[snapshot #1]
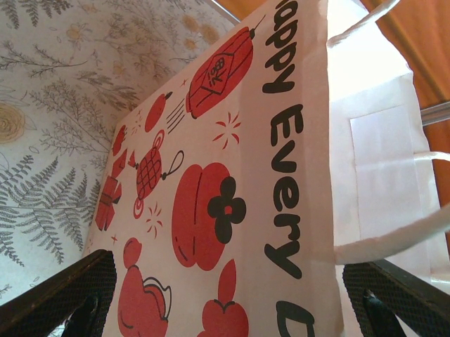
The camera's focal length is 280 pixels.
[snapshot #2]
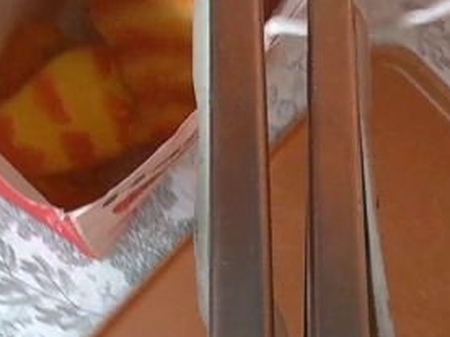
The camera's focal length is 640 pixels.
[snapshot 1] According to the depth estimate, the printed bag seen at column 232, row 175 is 13 centimetres from the camera.
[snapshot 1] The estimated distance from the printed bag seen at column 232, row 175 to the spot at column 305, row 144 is 4 centimetres.
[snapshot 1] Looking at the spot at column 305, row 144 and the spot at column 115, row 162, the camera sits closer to the spot at column 305, row 144.
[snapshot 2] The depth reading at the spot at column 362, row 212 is 8 centimetres.
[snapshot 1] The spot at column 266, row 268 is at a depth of 10 centimetres.
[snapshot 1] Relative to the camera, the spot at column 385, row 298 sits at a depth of 7 centimetres.
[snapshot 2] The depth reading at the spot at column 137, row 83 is 38 centimetres.
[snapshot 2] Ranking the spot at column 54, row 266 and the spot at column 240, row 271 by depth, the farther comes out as the spot at column 54, row 266.
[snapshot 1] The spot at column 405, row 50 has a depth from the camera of 59 centimetres.
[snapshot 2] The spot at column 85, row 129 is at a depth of 37 centimetres.
